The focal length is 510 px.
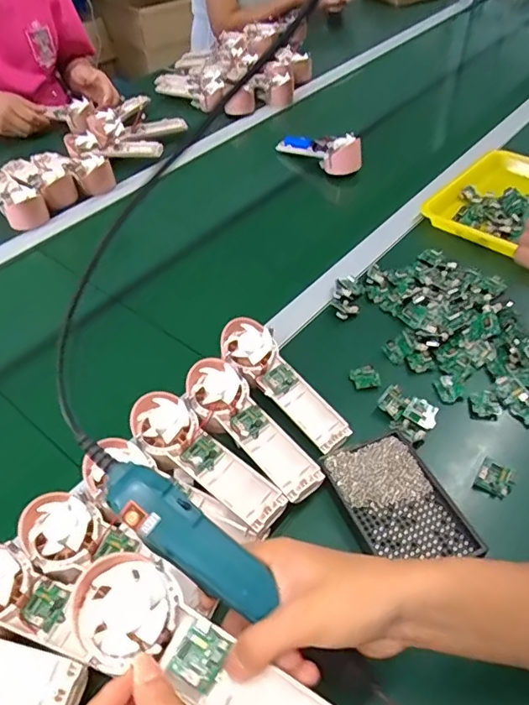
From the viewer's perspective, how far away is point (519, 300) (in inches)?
26.20

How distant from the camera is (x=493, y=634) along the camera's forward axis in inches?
12.32

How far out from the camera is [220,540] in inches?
12.90

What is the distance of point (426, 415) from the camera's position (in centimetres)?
54.0

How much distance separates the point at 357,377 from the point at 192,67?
93.6 cm

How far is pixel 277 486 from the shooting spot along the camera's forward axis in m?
0.465

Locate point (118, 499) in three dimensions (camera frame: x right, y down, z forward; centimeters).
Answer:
(-9.4, 9.5, 32.8)

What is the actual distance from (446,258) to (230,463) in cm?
42.5

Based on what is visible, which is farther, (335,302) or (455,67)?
(455,67)

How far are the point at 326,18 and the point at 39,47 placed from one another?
2.485ft

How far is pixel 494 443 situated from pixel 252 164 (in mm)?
815

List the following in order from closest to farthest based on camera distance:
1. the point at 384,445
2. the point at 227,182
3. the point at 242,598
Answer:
1. the point at 242,598
2. the point at 384,445
3. the point at 227,182

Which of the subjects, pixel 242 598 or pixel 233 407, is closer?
pixel 242 598

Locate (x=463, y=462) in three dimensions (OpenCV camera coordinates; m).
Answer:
(0.199, 0.110, 0.510)

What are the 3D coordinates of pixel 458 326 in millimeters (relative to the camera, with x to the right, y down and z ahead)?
(224, -31, 589)

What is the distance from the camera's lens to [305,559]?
0.332 m

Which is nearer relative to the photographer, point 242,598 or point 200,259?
point 242,598

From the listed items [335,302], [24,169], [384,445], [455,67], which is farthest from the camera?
[455,67]

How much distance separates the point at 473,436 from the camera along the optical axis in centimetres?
52.7

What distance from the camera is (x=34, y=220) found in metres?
0.813

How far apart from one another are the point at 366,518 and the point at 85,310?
44.4 cm

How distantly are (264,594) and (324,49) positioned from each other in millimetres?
1540

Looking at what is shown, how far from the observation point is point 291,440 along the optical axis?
0.498m
